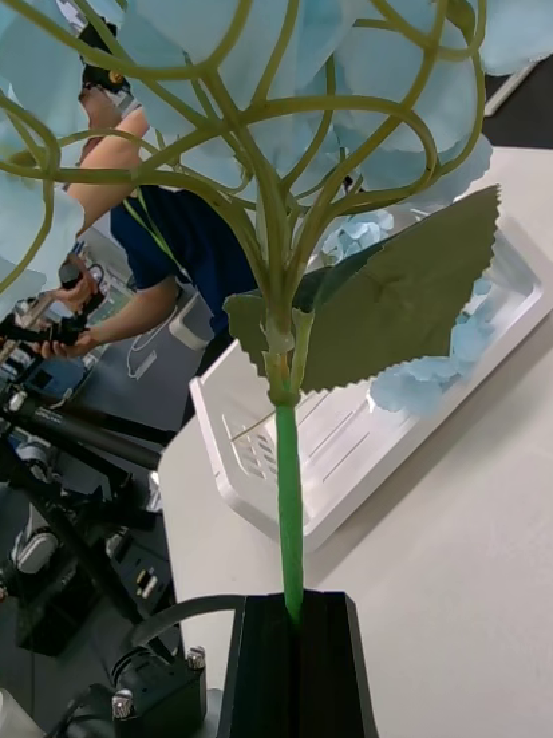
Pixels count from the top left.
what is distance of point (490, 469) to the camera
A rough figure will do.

45 cm

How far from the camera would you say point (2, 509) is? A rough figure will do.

378 cm

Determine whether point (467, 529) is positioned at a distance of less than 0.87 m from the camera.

yes

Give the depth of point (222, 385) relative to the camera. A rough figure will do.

70 cm

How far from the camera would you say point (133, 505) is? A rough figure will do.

223 cm

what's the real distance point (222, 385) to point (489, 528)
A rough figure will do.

38 cm

